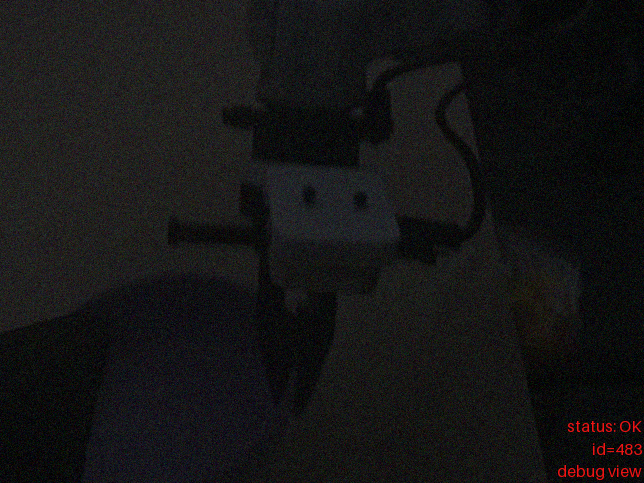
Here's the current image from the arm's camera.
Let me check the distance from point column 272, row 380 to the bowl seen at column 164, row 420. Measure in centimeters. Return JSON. {"result_cm": 5.9}
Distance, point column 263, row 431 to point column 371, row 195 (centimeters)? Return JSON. {"result_cm": 11.0}
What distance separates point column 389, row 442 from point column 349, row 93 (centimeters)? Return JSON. {"result_cm": 17.8}
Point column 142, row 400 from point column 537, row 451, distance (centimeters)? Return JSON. {"result_cm": 19.3}
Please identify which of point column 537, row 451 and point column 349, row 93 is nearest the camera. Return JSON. {"result": "point column 349, row 93"}
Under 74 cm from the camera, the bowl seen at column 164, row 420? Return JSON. {"result": true}
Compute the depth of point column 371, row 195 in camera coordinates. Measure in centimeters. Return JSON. {"result_cm": 33.9}
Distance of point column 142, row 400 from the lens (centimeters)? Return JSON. {"result_cm": 40.1}
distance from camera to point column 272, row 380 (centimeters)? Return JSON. {"result_cm": 37.2}
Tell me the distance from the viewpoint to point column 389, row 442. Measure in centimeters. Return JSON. {"result_cm": 43.2}
